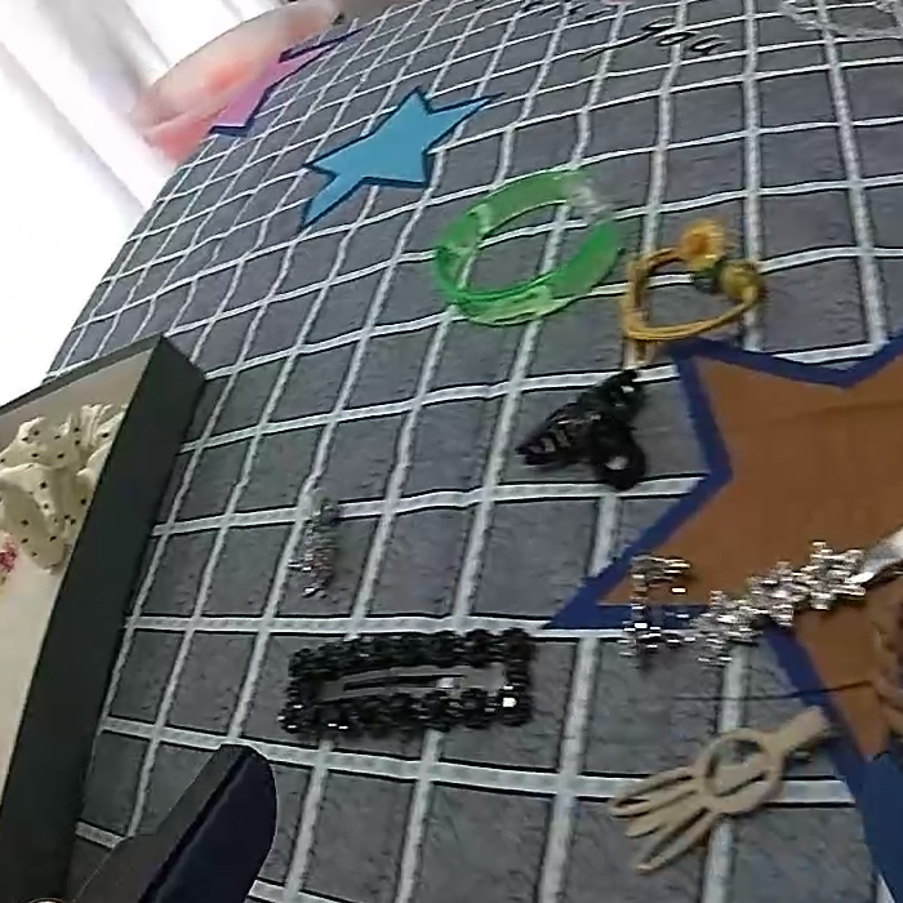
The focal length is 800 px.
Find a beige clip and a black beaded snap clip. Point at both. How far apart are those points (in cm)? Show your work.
Beige clip: pixel (741, 768), depth ≈ 17.4 cm
Black beaded snap clip: pixel (339, 686), depth ≈ 22.8 cm
Gap across the image ≈ 10.8 cm
Depth gap = 22.8 − 17.4 = 5.4 cm
Distance = √(gap across the image² + depth gap²) = √(10.8² + 5.4²) = 12.1 cm
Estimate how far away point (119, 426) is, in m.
0.29
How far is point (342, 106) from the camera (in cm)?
47.1
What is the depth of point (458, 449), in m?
0.26
